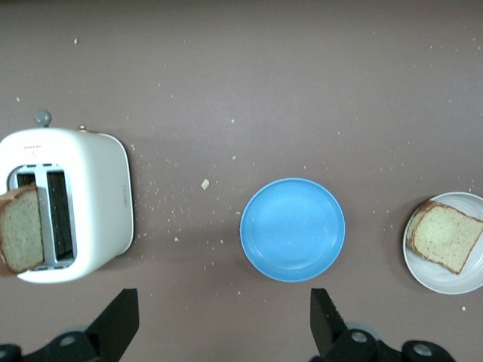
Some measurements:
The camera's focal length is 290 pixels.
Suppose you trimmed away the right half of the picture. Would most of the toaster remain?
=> yes
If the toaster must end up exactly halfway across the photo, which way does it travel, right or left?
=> right
